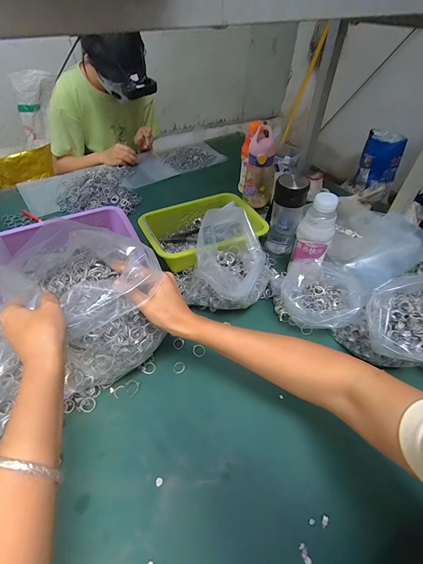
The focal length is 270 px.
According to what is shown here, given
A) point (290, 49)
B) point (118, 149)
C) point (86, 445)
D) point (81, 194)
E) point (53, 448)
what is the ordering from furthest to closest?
point (290, 49) > point (118, 149) > point (81, 194) > point (86, 445) > point (53, 448)

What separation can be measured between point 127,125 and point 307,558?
134.3 centimetres

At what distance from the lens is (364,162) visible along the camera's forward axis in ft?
6.499

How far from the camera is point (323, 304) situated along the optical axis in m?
0.522

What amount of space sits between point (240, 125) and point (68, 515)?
7.602ft

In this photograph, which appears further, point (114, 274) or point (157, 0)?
point (114, 274)

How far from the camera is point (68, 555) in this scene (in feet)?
1.047

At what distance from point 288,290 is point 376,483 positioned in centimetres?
31.0

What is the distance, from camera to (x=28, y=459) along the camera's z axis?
216mm

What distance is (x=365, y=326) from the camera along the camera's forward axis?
0.466 meters

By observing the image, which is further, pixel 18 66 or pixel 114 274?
pixel 18 66

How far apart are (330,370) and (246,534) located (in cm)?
22.7

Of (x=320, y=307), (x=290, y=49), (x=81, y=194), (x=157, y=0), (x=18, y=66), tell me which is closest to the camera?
(x=157, y=0)

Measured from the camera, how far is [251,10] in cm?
23.9

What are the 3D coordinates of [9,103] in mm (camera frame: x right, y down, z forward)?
(-964, -855, 1310)

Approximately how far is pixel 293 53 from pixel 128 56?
191.4 cm

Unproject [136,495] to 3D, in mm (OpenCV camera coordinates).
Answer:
(-99, 281, 361)

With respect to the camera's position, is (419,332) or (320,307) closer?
(419,332)

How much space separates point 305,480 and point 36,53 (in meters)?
1.704

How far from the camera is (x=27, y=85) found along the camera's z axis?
125.8 cm

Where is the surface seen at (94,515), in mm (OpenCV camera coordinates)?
(-149, 296, 347)

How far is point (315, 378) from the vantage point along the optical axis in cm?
32.1

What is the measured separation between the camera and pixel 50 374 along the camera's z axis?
0.848 ft
